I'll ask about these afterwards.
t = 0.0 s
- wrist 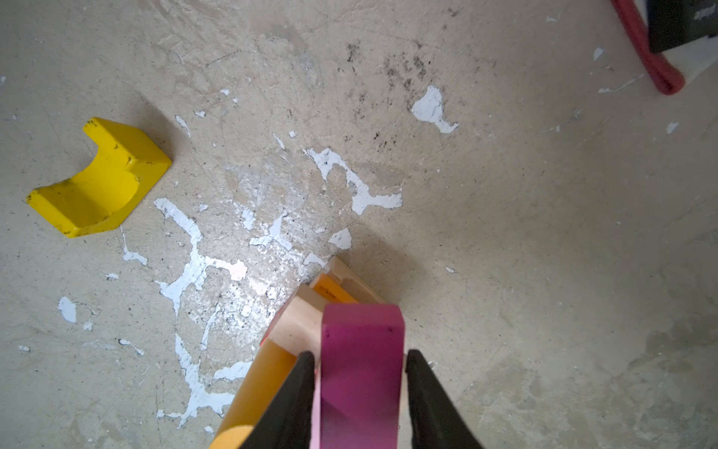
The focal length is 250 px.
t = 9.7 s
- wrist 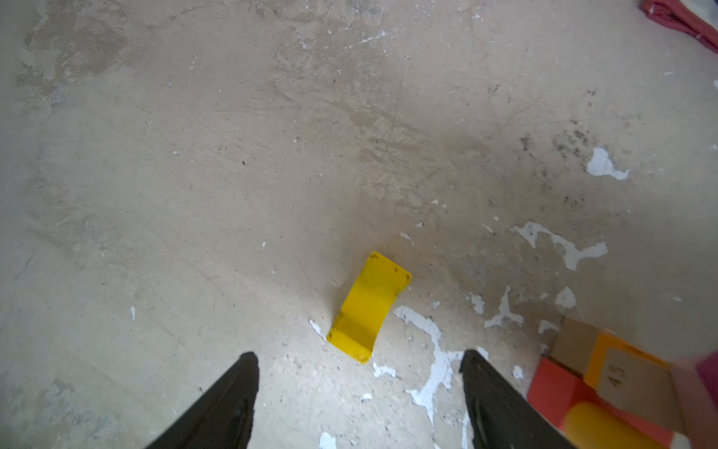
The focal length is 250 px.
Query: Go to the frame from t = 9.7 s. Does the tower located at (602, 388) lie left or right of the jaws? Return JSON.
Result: {"estimate": "right"}
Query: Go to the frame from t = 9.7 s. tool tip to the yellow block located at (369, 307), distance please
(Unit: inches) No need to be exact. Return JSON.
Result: {"estimate_in": 3}
